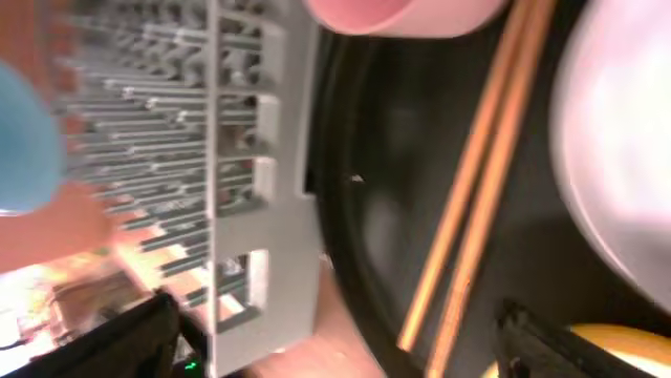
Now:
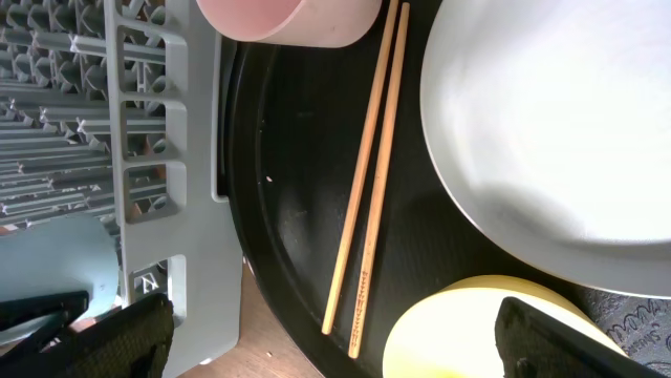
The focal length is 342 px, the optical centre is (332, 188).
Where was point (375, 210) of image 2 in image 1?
[478, 227]
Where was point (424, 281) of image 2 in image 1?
hidden
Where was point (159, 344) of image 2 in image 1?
on the gripper
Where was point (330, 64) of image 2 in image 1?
[438, 56]
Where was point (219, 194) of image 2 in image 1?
[306, 191]
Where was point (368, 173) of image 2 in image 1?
[473, 184]
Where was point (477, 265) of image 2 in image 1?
[609, 311]
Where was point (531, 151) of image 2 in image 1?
out of view
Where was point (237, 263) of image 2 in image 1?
[316, 259]
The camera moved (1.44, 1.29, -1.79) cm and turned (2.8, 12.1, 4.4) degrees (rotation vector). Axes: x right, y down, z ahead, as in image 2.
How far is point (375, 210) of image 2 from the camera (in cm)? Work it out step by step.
Same point in image 1: (478, 227)
Lens distortion: small
Without the rotation = (478, 227) rotated by (-2.8, -12.1, -4.4) degrees = (402, 233)
Shift in x = 402 - 375 = 27 px
Pixels from centre = 402 - 332 = 70 px
Depth = (focal length * move right - pixels from centre * move ahead) / shift = (342 * 1.44 - 70 * (-1.79)) / 27 = (492.48 - (-125.3)) / 27 = 617.78 / 27 = 22.9 cm
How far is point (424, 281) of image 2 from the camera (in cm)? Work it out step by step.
Same point in image 1: hidden, so can't triangulate
Depth ≈ 21.9 cm
